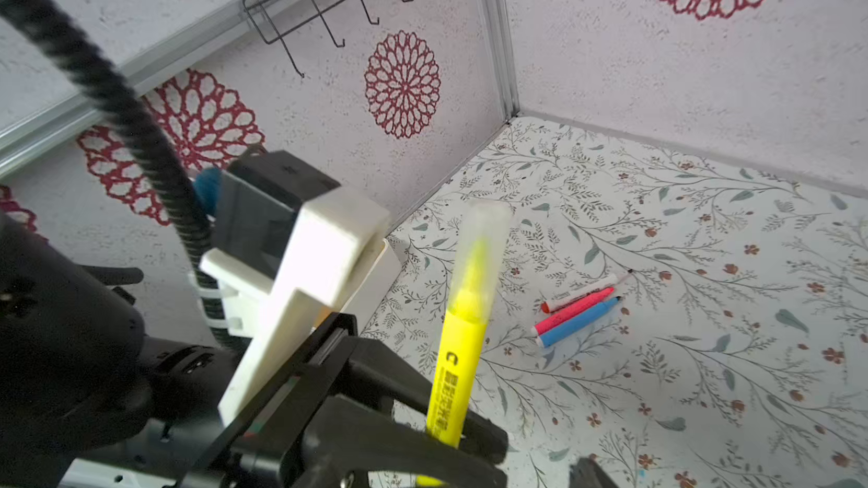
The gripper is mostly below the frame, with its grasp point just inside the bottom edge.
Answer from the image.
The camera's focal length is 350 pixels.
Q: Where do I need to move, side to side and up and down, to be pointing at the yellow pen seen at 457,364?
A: Right by 0.2 cm / up by 0.6 cm
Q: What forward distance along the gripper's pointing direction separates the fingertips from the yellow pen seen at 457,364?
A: Around 3.6 cm
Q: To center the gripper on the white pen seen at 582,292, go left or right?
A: Right
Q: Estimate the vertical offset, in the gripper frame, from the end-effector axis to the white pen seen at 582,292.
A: Down by 14.3 cm
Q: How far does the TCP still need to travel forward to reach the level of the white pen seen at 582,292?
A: Around 35.3 cm
